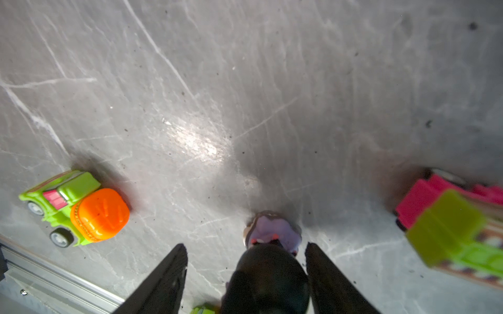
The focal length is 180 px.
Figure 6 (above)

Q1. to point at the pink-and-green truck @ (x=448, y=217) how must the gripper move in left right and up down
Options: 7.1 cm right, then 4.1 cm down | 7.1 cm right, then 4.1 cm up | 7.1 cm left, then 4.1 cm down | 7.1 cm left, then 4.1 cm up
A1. 7.1 cm right, then 4.1 cm up

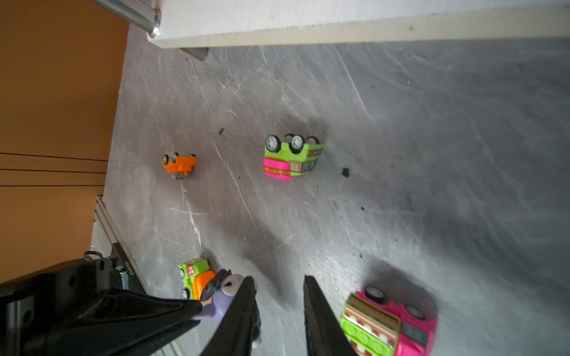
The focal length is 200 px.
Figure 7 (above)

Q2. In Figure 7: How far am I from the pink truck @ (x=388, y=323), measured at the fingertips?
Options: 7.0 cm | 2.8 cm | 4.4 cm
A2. 7.0 cm

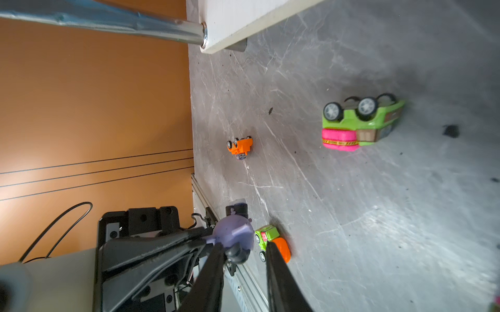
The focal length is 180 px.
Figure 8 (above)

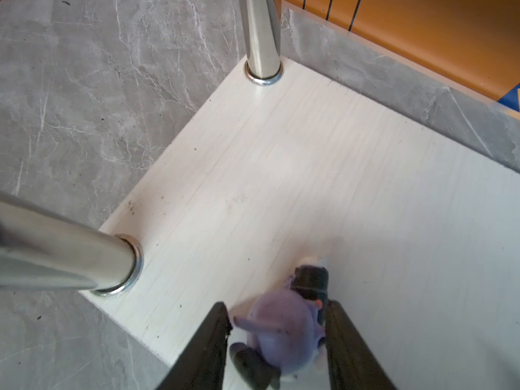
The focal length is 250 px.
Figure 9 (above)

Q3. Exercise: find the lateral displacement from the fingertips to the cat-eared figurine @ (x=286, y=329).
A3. 0.5 cm right

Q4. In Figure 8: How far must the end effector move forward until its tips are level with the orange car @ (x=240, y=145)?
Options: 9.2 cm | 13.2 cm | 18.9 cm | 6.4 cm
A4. 18.9 cm

